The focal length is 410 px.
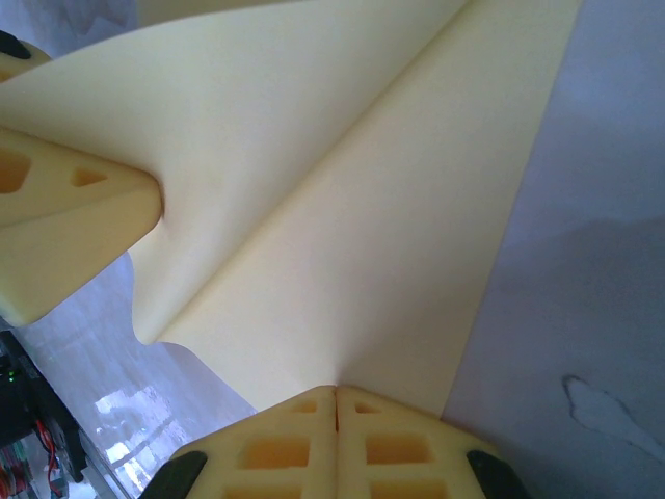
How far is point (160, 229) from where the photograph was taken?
0.11m

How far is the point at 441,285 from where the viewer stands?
68mm

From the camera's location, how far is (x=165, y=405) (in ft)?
0.57

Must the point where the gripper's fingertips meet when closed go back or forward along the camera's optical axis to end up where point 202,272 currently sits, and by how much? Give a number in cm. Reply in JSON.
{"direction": "forward", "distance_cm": 1.7}

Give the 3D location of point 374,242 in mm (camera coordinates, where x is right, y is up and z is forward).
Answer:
(8, 2, 74)

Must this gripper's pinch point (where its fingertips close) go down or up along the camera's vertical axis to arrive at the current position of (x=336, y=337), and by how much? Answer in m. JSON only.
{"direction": "up", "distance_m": 0.017}

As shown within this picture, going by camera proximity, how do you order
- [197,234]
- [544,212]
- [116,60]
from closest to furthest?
[544,212], [116,60], [197,234]

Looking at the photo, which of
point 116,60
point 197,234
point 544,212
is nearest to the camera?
point 544,212

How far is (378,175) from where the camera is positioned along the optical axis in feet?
0.23

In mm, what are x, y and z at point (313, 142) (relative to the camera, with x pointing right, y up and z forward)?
(-4, 20, 75)

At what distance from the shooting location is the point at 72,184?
0.259 feet

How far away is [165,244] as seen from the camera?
0.11 m

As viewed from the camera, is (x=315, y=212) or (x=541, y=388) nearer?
(x=541, y=388)

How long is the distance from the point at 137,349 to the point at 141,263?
7.0 centimetres

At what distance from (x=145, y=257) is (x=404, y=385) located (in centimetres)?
8.5

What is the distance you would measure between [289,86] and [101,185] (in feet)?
0.14

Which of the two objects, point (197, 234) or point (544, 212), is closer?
point (544, 212)

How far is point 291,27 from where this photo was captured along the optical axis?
65 millimetres

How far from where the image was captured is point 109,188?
0.275 ft

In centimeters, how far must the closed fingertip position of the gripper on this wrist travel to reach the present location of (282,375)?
1.9

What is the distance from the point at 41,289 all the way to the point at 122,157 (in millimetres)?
32

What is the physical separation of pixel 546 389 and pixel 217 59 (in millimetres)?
77

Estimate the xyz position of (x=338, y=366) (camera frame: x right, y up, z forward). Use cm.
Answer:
(0.1, -2.5, 9.0)

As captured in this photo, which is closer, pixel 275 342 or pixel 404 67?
pixel 404 67

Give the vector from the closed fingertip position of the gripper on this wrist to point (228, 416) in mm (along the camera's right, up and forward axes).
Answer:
(-35, -18, 42)

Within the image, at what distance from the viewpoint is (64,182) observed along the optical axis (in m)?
0.08

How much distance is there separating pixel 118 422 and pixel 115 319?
0.09 meters
